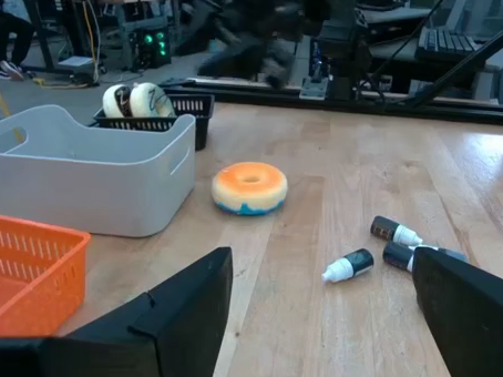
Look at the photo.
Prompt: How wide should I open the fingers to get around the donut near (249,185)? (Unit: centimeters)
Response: My estimate is 8 cm.

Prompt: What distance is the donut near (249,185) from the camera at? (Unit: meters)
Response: The depth is 0.37 m.

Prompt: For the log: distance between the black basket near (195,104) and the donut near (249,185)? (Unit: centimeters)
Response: About 28 cm.

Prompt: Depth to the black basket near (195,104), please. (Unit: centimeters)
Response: The camera is 59 cm from the black basket near (195,104).

